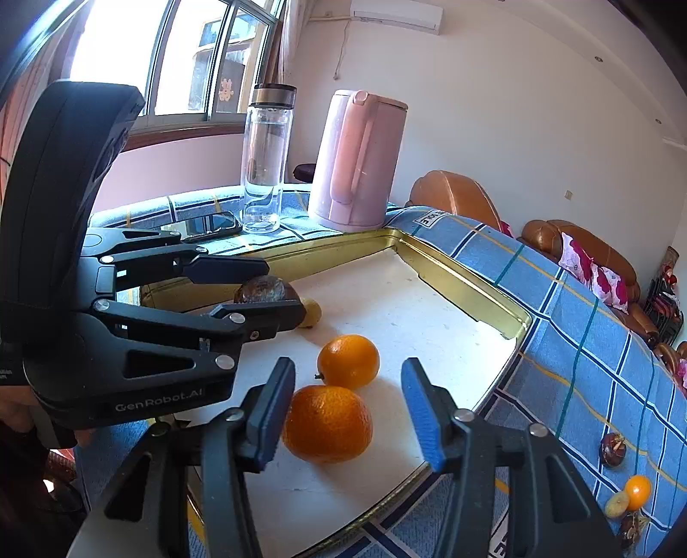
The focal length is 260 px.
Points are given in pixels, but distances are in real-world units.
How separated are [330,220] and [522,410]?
364 millimetres

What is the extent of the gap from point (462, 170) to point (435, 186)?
1.007m

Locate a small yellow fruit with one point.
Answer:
(311, 313)

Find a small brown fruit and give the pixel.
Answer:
(613,450)

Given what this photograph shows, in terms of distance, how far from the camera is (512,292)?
30.6 centimetres

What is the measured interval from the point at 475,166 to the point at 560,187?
0.998 meters

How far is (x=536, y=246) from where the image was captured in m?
1.910

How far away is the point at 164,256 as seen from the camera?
12.2cm

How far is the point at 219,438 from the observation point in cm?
6.2

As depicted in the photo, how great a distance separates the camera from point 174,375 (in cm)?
6.9

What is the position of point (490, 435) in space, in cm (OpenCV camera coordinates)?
(4.2, 4.1, 6.1)

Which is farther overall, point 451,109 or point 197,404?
point 451,109

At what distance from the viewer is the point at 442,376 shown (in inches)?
7.64

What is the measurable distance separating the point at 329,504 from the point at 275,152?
0.374m

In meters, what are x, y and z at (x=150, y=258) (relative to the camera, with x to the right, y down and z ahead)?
(-0.108, -0.020, 0.115)

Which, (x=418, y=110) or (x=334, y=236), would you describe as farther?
(x=418, y=110)

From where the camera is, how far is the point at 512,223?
2.175 metres

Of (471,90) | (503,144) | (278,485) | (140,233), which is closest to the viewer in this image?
(278,485)

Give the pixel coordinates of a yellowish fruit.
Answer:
[617,504]

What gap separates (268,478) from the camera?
0.110 m
